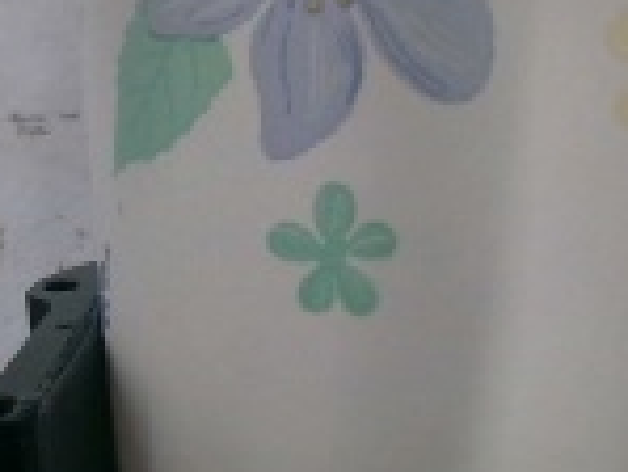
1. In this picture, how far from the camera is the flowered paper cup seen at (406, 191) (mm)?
It's roughly 59 mm from the lens.
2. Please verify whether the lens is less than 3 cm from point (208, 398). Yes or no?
no
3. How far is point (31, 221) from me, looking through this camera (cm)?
The camera is 20.8 cm from point (31, 221).
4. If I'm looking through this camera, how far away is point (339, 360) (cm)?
The depth is 6.0 cm.
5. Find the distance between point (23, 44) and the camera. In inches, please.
Somewhere near 8.7 in.
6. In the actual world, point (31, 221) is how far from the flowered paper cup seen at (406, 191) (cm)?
~16.5 cm
